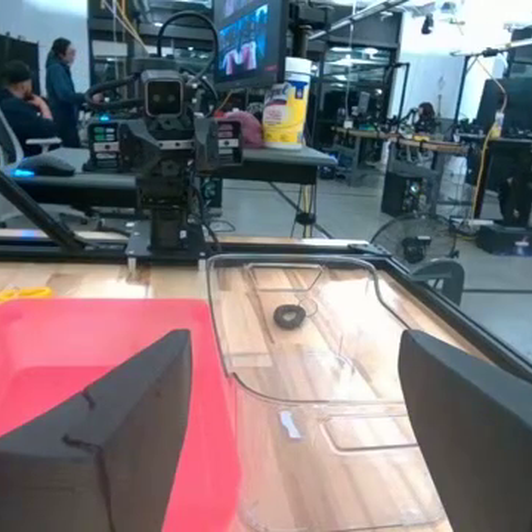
> In the direction the gripper is pointing, how far off is the trays at pixel 52,376?
Looks like 27.6 cm.
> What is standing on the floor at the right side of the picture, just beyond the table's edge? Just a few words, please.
A round black fan
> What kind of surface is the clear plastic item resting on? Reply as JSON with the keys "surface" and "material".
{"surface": "tabletop", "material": "wood"}
> For a straight-on approach to the trays at pixel 52,376, what lateral and vertical repositioning does the gripper need first?
Move the gripper 19.5 cm to the left and 18.8 cm down.
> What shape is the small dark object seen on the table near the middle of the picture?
It is ring-shaped, like a small doughnut.
